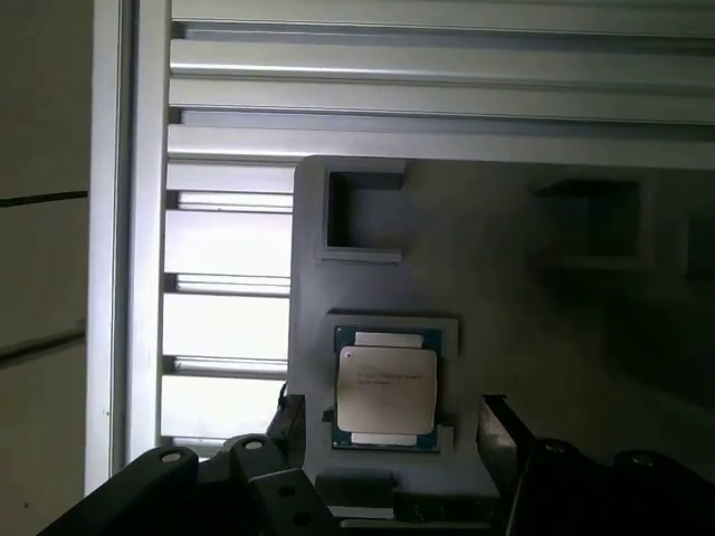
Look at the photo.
Please report the distance between the lens and the cpu seen at (x=385, y=389).
=> 7.4 inches
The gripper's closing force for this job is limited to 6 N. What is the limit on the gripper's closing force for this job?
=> 6 N
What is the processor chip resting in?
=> A grey tray
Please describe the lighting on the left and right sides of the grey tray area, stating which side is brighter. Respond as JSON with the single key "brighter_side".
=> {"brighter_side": "left"}
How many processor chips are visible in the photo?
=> There is one processor chip visible.
